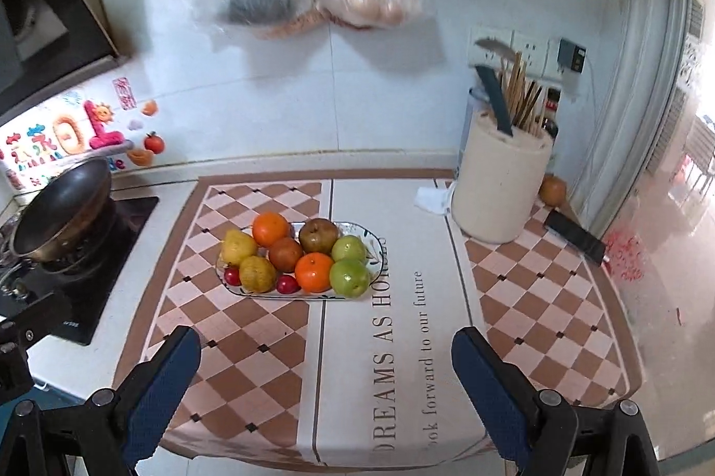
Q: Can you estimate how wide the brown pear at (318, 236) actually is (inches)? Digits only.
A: 2.6
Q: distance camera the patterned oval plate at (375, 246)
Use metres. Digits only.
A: 0.531
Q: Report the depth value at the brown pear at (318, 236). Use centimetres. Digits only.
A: 50.4
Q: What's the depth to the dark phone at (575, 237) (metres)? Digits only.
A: 0.519
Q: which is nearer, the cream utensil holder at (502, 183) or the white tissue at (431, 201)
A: cream utensil holder
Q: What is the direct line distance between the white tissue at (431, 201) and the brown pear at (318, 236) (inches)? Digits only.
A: 10.3
